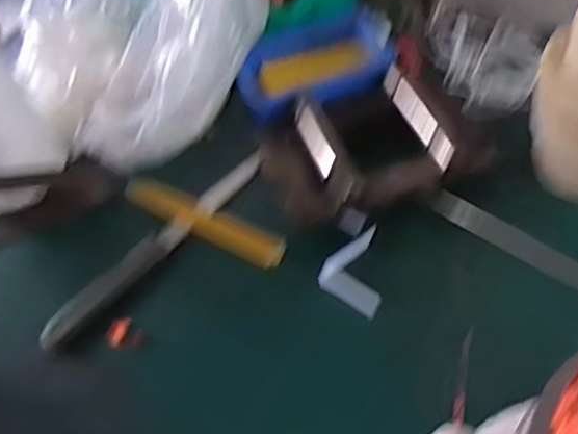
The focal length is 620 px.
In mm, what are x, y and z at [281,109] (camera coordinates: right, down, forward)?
(-6, -100, 591)

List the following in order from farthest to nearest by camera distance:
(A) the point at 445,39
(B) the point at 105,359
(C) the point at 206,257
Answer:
1. (A) the point at 445,39
2. (C) the point at 206,257
3. (B) the point at 105,359

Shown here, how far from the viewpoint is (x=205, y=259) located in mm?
544

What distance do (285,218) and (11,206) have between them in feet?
0.864

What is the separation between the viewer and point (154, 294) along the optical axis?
0.530 meters

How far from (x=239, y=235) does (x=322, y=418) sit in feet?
0.596

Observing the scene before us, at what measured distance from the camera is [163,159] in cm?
58.9

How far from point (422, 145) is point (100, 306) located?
1.000 ft

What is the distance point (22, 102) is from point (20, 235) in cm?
12.4

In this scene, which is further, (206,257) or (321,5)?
(321,5)

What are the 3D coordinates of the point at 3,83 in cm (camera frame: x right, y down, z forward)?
(-24.5, -11.4, 57.0)

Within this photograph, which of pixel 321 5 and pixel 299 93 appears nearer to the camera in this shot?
pixel 299 93

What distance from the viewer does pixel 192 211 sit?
57.3cm

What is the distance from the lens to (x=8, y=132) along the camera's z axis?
0.617m

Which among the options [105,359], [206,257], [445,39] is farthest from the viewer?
[445,39]

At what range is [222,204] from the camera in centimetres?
58.7

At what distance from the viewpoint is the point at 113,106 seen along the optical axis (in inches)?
23.85

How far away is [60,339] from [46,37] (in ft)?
1.067

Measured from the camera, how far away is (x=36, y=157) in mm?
647

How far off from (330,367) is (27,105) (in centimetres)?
37.8

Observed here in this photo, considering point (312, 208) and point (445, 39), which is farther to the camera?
point (445, 39)

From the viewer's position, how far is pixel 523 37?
671mm

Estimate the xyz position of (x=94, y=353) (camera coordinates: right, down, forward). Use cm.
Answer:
(-15.3, 10.8, 49.7)
